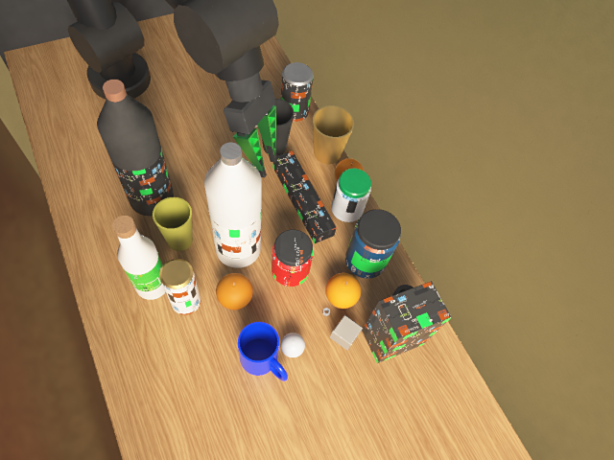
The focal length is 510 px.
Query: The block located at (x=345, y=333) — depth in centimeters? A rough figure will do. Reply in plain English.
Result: Approximately 90 cm.
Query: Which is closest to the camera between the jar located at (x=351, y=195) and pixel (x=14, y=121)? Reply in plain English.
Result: The jar located at (x=351, y=195) is the nearer one.
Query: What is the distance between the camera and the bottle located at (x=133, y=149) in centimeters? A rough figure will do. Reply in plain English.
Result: That's 83 cm.
